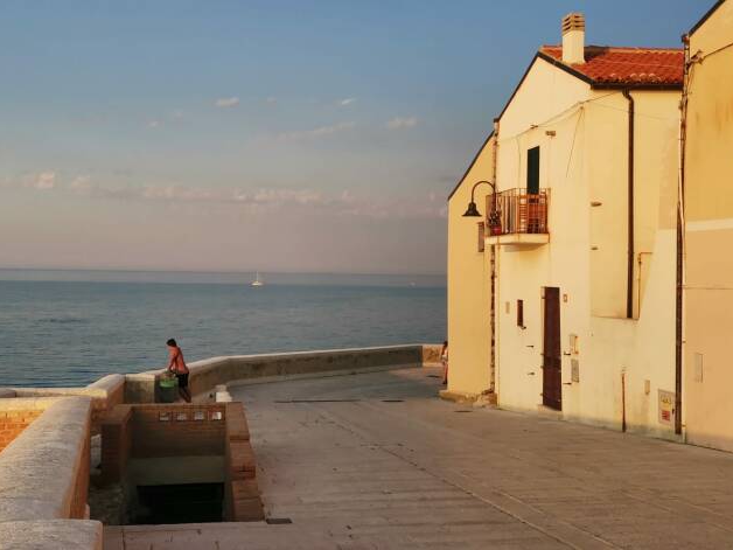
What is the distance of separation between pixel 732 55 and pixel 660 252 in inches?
128

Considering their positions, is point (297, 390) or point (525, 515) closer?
point (525, 515)

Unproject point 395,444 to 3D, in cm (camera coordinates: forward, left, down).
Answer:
(1402, -43, 253)

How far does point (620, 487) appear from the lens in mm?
9962

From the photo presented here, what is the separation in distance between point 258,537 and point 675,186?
9.45 meters

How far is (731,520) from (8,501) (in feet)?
19.8

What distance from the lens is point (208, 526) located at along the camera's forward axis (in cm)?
775

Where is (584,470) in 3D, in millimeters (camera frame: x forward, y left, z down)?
(11238, -2620, 2344)

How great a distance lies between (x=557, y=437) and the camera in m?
15.0

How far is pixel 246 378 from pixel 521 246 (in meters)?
9.75

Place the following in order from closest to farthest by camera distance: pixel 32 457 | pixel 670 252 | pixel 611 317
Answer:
pixel 32 457
pixel 670 252
pixel 611 317

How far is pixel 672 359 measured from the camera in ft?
47.0

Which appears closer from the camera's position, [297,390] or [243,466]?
[243,466]

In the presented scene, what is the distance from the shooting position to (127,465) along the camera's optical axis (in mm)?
13381

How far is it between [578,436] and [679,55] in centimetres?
961

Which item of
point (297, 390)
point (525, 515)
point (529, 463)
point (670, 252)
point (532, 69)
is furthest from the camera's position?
point (297, 390)

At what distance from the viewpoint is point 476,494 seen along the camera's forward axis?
31.5 feet

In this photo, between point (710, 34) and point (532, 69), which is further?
point (532, 69)

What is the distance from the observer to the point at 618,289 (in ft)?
57.6

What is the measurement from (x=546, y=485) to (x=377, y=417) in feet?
27.9

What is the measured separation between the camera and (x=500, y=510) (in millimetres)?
8731

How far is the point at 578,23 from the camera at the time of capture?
65.0 ft

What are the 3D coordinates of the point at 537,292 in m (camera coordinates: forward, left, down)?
(20.59, -3.77, 0.39)
